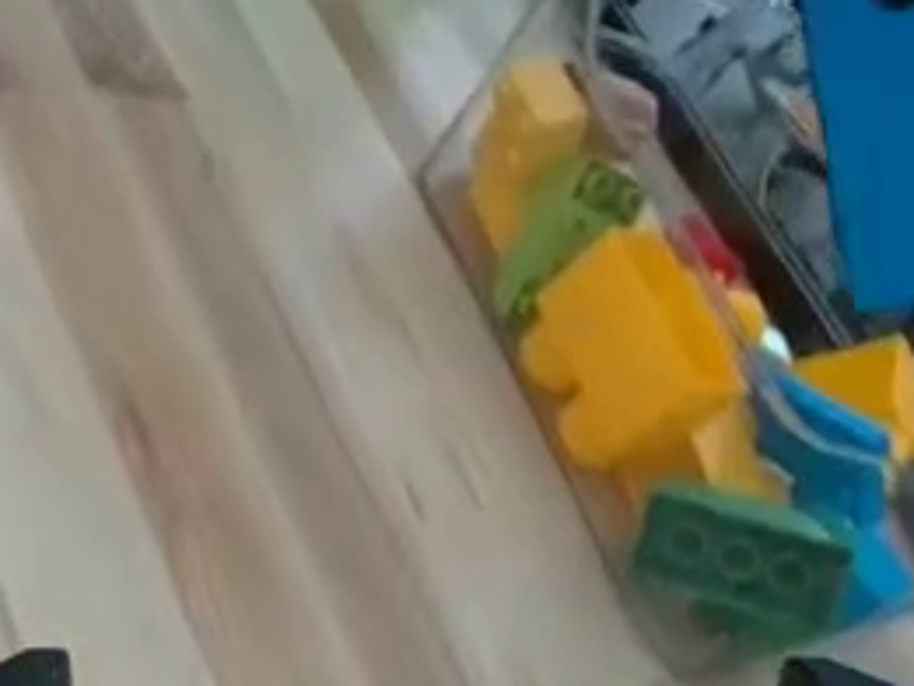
- the green block seen at [730, 551] maximum length: 6 cm.
